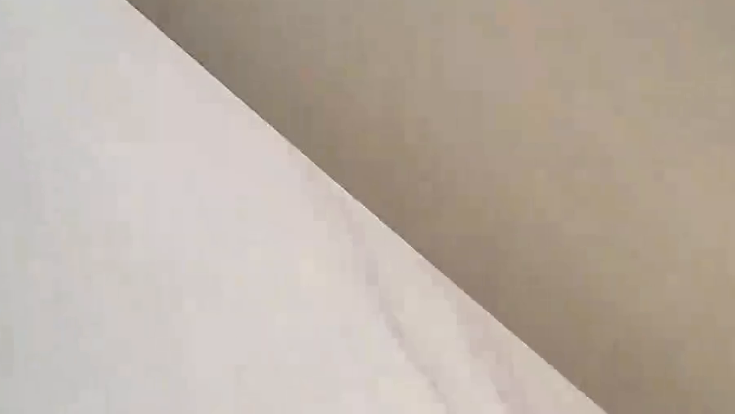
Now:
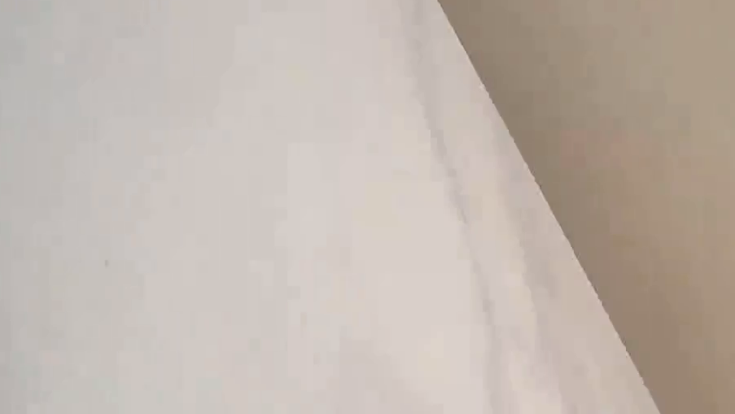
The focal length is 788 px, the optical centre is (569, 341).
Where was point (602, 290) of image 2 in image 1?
[589, 380]
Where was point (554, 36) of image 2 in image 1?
[472, 193]
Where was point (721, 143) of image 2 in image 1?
[641, 227]
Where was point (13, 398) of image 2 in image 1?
out of view
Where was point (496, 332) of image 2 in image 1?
out of view
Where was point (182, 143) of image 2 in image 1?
out of view
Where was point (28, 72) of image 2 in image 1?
out of view
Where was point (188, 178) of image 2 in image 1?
out of view
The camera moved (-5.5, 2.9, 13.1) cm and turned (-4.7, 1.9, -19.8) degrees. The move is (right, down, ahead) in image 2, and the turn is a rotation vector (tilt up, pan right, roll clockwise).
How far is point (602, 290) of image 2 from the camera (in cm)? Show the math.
Same point in image 1: (589, 380)
Lens distortion: small
Without the rotation = (589, 380) rotated by (4.7, -1.9, 19.8) degrees = (560, 317)
Disparity in x = 560 - 602 = -42 px
Pixels from centre = 560 - 569 = -9 px
Depth = (focal length * move right - pixels from centre * move ahead) / disparity = (788 * (-5.5) - (-9) * 13.1) / (-42) = (-4334 - (-117.9)) / (-42) = -4216.1 / (-42) = 100.4 cm
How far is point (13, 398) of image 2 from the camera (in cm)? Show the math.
Same point in image 1: out of view, so can't triangulate
Depth ≈ 13.9 cm
